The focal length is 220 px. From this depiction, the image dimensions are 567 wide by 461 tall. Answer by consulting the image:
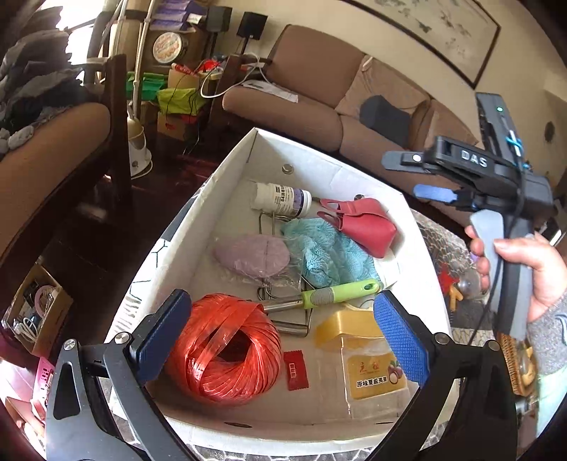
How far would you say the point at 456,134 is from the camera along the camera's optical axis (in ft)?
3.892

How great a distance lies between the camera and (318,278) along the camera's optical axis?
0.258 m

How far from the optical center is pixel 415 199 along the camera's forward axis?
1.067 metres

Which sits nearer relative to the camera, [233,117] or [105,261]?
[105,261]

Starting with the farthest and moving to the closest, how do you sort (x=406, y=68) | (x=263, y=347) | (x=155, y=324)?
(x=406, y=68)
(x=263, y=347)
(x=155, y=324)

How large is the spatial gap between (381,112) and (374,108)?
0.046 metres

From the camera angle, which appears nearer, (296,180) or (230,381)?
(230,381)

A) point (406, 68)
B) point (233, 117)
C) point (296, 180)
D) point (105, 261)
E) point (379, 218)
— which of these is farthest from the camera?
point (406, 68)

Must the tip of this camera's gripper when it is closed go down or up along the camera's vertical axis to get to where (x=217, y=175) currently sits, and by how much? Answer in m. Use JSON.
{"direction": "up", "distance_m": 0.091}

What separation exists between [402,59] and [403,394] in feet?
6.271

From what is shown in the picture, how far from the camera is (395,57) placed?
1.103m

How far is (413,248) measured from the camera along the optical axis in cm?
31.2

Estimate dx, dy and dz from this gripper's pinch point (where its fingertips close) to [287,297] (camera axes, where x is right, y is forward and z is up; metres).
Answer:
(0.006, 0.117, -0.045)

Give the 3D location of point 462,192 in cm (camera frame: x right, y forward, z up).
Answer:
(21.3, 19.1, 4.3)

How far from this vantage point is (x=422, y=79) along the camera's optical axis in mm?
1157

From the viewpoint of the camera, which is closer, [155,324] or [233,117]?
[155,324]

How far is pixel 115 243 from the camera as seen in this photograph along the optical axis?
66.3 centimetres

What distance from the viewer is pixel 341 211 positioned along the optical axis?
0.331 metres

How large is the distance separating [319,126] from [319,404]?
1.024m

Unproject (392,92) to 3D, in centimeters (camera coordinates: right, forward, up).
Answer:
(74.0, 112.3, 91.4)

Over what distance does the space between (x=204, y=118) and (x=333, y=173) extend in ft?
3.372

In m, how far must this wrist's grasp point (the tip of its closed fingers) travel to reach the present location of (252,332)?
0.046

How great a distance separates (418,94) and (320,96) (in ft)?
2.417

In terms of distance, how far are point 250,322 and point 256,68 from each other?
1590 millimetres

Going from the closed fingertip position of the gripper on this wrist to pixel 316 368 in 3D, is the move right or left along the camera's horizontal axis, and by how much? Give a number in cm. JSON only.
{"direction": "right", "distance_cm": 4.0}

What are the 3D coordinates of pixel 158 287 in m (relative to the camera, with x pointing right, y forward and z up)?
(-0.079, 0.121, -0.037)

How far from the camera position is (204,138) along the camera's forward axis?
1.101m
